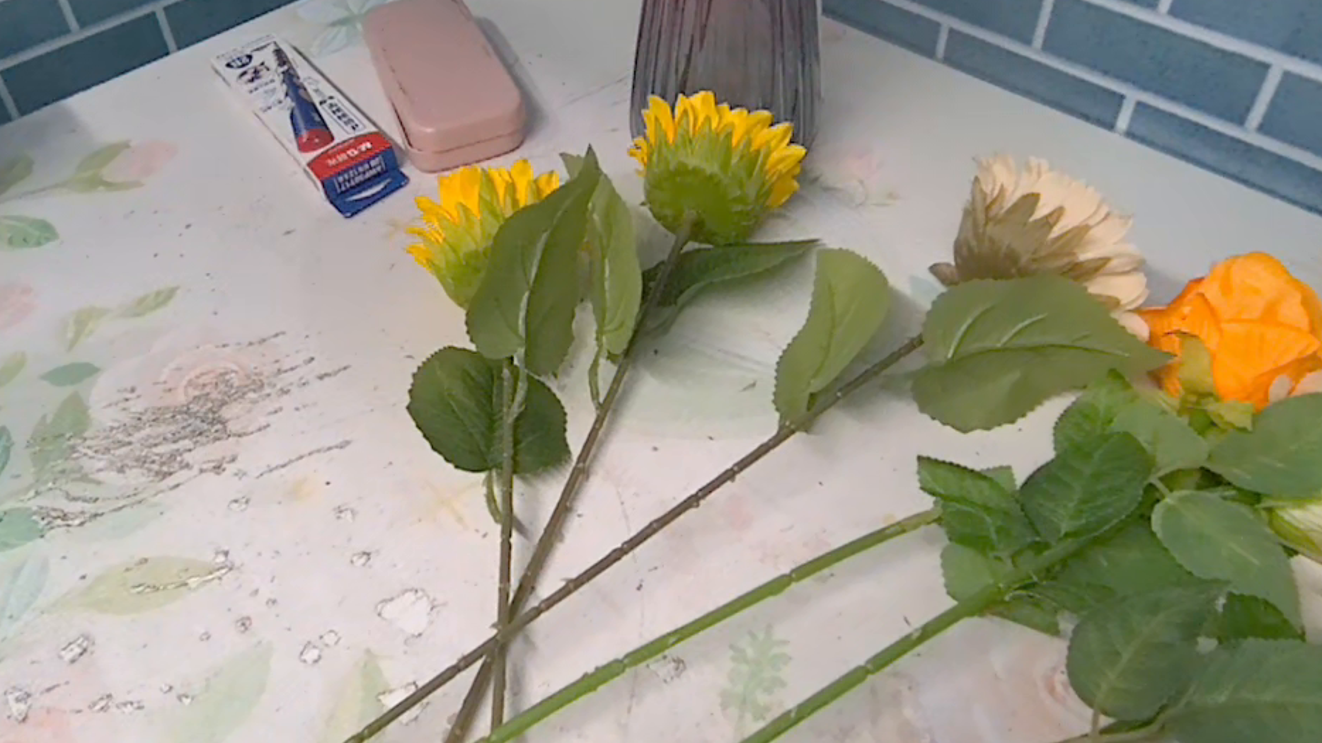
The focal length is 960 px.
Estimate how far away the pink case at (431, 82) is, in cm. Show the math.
Actual size ~ 7.1 cm
Edges: (388, 97), (499, 61)
Size in pixels = sqrt((499 - 388)**2 + (97 - 61)**2) = 117 px
Depth = focal length * actual size / size in pixels = 960 * 7.1 / 117 = 58.3 cm
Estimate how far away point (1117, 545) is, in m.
0.341
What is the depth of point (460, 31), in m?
0.608
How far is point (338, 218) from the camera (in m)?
0.539
